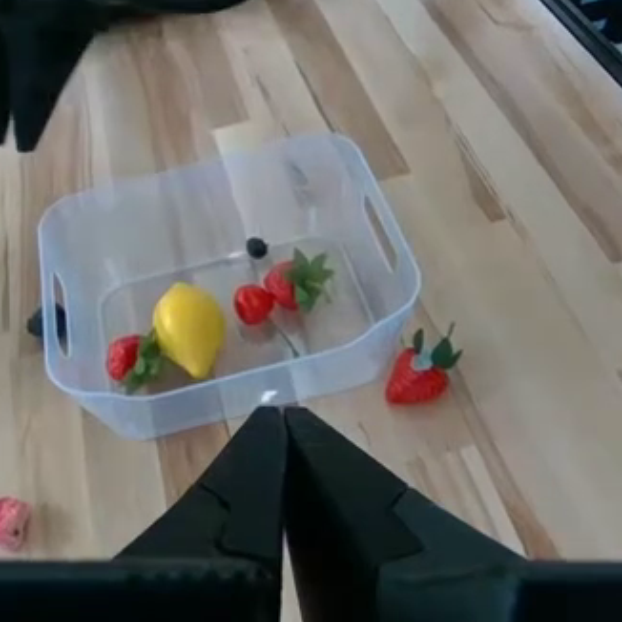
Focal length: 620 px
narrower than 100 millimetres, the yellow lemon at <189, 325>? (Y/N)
Y

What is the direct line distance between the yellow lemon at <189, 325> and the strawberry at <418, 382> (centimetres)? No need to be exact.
13 centimetres

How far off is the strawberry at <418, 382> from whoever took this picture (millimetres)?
345 millimetres

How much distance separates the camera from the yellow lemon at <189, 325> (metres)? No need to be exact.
0.36 metres

